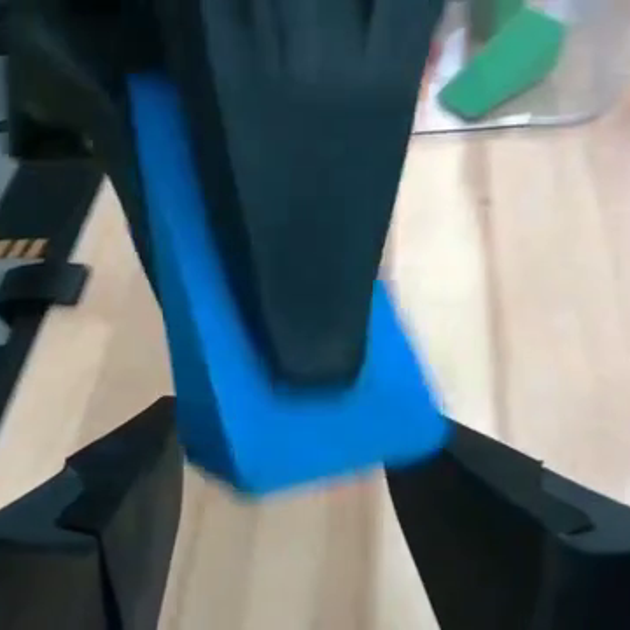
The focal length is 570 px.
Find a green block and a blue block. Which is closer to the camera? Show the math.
Green block: at (515, 60), depth: about 31.1 cm
Blue block: at (273, 436), depth: about 6.4 cm
Depths: 6.4 < 31.1
Answer: blue block
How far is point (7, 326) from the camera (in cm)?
31.8
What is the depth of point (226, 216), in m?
0.065
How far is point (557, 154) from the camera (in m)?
0.290
